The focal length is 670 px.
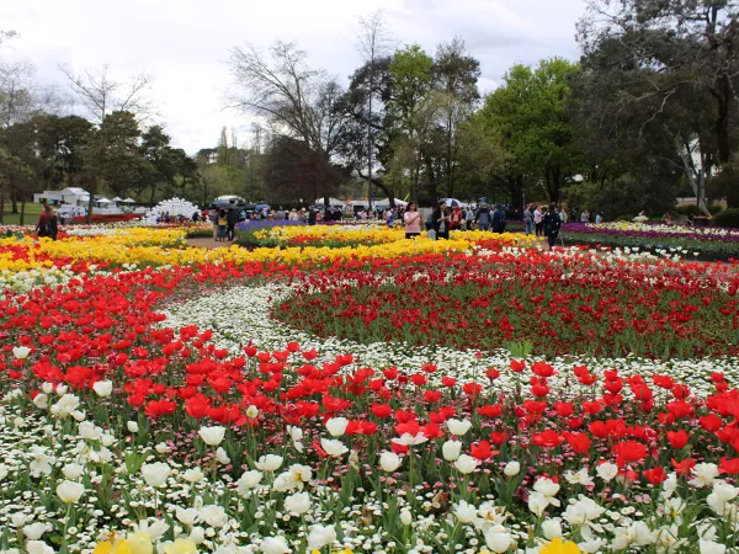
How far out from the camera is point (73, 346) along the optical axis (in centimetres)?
451

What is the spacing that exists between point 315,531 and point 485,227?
21036 mm

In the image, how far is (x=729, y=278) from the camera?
369 inches

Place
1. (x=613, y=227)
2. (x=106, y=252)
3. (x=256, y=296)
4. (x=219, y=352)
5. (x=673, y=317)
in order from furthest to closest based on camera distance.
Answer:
(x=613, y=227) > (x=106, y=252) > (x=256, y=296) > (x=673, y=317) > (x=219, y=352)

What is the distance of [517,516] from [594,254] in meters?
9.32

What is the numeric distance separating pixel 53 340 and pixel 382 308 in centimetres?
358

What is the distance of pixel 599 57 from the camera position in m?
30.3

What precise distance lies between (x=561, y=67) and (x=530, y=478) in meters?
46.6

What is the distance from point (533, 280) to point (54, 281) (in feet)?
21.7

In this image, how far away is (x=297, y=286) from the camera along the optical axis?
919cm

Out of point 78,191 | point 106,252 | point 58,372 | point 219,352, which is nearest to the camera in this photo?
point 58,372

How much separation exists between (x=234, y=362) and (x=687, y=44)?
28834 mm

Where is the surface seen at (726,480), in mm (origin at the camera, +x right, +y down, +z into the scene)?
(1484, 848, 2815)

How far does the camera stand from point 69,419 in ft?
13.0

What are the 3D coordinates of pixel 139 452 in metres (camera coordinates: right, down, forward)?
(-1.19, 0.91, 3.48)

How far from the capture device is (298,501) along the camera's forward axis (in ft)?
6.84

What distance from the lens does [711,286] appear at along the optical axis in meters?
8.69

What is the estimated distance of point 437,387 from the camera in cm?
481

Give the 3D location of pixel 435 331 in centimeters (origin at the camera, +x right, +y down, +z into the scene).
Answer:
(62, 52, 639)

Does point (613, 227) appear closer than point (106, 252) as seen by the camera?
No

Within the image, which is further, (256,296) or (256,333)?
(256,296)

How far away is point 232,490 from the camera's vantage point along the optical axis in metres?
3.02

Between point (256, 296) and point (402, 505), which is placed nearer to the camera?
point (402, 505)
